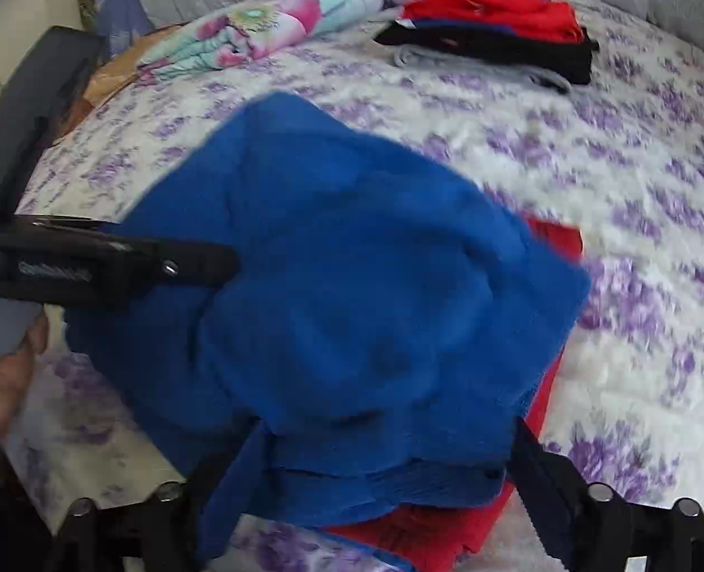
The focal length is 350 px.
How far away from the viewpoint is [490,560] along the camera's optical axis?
0.08m

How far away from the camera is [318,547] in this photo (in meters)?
0.09

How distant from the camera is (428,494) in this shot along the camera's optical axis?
0.270 feet

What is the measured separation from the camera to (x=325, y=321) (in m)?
0.10

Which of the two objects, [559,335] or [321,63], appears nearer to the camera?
[559,335]

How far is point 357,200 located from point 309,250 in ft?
0.08

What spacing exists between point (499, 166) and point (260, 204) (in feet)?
0.57

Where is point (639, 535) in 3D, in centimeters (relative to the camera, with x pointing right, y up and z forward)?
(6.3, -5.3, 4.1)

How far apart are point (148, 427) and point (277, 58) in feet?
1.88

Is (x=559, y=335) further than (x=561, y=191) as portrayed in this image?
No

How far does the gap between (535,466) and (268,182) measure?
138mm

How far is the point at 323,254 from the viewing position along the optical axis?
0.11 meters

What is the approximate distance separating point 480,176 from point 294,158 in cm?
13.2

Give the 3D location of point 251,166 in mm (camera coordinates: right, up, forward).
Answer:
(-46, 55, 146)

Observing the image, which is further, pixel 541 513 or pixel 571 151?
pixel 571 151

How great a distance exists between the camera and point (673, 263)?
150 millimetres

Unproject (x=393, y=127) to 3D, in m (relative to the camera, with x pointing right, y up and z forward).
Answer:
(0.031, 0.131, 0.263)

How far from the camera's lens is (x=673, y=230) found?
0.17 metres

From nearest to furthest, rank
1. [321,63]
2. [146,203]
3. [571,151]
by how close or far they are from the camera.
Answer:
[146,203], [571,151], [321,63]

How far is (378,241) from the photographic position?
0.364 ft

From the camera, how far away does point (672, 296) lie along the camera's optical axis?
0.442 feet

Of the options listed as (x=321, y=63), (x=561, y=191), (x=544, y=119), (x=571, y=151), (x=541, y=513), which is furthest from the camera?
(x=321, y=63)

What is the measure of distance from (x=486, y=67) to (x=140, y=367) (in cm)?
47.5
